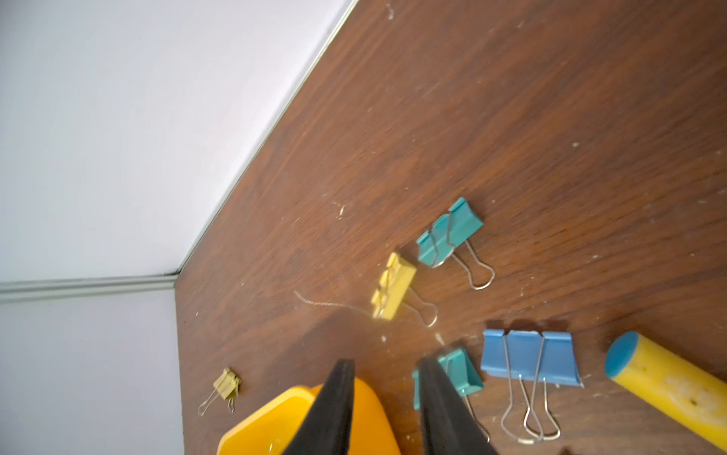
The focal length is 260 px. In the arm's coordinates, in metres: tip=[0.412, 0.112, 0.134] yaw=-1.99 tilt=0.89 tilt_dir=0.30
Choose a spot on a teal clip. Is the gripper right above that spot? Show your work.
Teal clip: at (455, 362)
Spot straight below the gripper: (478, 326)
Gap right in the picture ≈ -0.014 m
Gap up in the picture ≈ -0.024 m
Picture right, in the arm's axes = (cos(yaw), sin(yaw)) = (cos(-1.99), sin(-1.99)) = (-0.407, -0.913)
Picture up, in the arm's axes = (-sin(yaw), cos(yaw)) = (0.913, -0.407)
Move = gap right × picture right + gap up × picture up = -0.014 × (-0.407, -0.913) + (-0.024) × (0.913, -0.407) = (-0.016, 0.023) m
Target = tip + move = (0.412, 0.112) + (-0.016, 0.023) = (0.396, 0.135) m
Distance to move = √((-0.016)² + 0.023²) = 0.028 m
Lined up (within 0.02 m)? 0.028 ≥ 0.02, so no
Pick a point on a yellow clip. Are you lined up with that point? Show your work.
Yellow clip: at (397, 277)
Spot straight below the gripper: (478, 326)
Gap right in the picture ≈ -0.058 m
Gap up in the picture ≈ 0.032 m
Picture right, in the arm's axes = (cos(yaw), sin(yaw)) = (cos(-1.99), sin(-1.99)) = (-0.407, -0.913)
Picture up, in the arm's axes = (-sin(yaw), cos(yaw)) = (0.913, -0.407)
Move = gap right × picture right + gap up × picture up = -0.058 × (-0.407, -0.913) + 0.032 × (0.913, -0.407) = (0.053, 0.040) m
Target = tip + move = (0.412, 0.112) + (0.053, 0.040) = (0.465, 0.152) m
Distance to move = √(0.053² + 0.040²) = 0.066 m
Lined up (within 0.02 m)? 0.066 ≥ 0.02, so no
